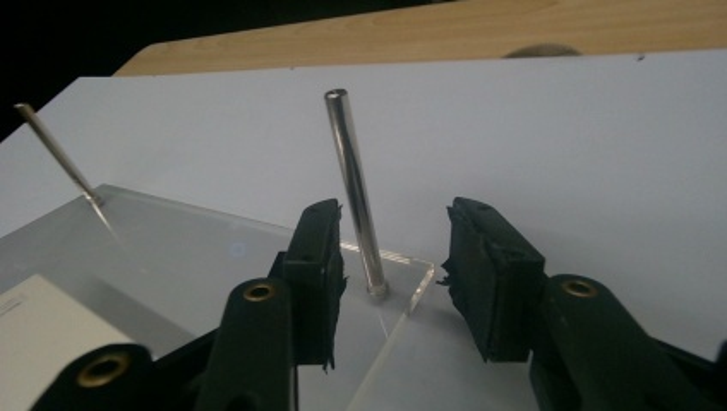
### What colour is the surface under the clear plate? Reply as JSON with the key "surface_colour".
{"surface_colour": "white"}

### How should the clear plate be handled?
Hold it by its edges and move it gently so it doesn't get scratched or cracked.

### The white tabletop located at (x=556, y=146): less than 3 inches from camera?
No

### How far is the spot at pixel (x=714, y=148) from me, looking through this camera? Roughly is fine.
5 inches

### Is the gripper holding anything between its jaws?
No, the gripper's jaws are open and not clamped on anything.

